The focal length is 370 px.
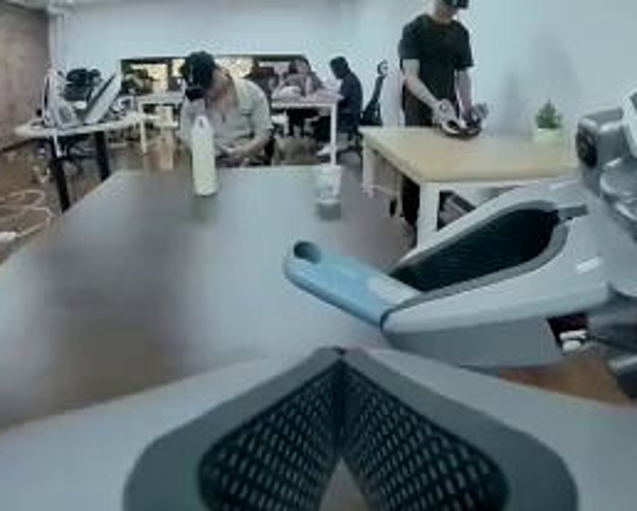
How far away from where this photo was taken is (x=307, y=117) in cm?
506.5

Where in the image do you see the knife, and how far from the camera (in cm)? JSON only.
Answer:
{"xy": [344, 280], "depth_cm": 18.3}

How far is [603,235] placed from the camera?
11.9 centimetres

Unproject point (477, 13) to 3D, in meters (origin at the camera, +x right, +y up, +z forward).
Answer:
(1.208, 1.789, 2.268)

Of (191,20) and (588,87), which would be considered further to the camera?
(191,20)

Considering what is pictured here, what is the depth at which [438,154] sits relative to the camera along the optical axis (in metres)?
1.499

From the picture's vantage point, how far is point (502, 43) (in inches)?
82.81

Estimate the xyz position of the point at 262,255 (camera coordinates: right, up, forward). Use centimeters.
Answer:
(-10.4, -0.1, 70.3)

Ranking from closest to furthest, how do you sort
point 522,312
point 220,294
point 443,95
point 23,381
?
1. point 522,312
2. point 23,381
3. point 220,294
4. point 443,95

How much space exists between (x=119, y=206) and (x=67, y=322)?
495mm

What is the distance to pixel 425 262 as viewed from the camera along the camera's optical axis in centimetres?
20.1

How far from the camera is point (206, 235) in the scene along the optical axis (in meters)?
0.773

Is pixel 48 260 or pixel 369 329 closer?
pixel 369 329

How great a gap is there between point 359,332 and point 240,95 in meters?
1.716

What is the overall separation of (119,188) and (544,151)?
5.783ft

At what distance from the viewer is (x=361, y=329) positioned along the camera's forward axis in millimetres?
514

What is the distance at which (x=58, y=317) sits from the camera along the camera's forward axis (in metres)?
0.512

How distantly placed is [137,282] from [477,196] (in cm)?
287.5
